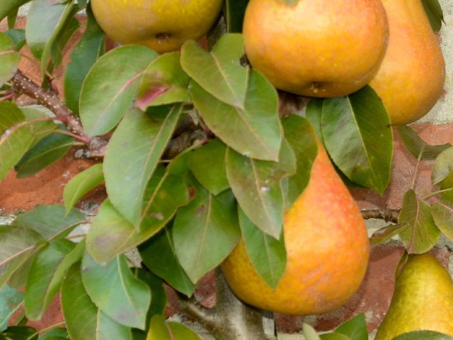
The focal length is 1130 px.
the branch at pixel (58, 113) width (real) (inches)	0.4
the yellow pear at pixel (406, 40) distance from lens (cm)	73.2
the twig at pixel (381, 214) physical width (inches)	0.3
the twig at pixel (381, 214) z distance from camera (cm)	78.7
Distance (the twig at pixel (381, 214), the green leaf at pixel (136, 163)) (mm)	216
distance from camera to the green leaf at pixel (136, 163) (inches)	25.2
